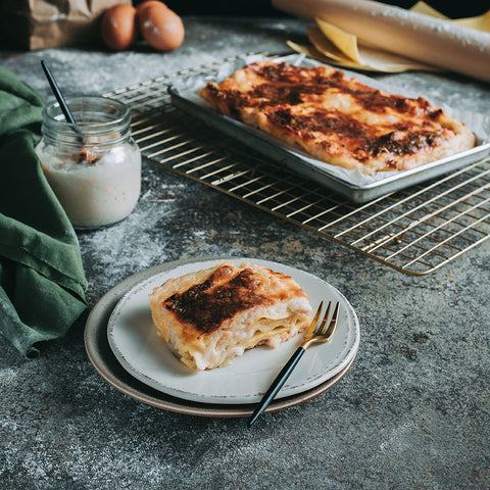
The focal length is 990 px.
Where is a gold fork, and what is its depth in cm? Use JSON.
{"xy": [308, 339], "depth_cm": 76.6}
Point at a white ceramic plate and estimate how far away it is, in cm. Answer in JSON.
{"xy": [244, 368], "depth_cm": 74.7}
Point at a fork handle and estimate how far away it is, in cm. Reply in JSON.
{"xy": [277, 385], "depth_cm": 71.3}
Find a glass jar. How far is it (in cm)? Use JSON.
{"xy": [91, 160], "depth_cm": 94.0}
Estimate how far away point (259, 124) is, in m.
1.099
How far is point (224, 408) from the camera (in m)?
0.712
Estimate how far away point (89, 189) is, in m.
0.937
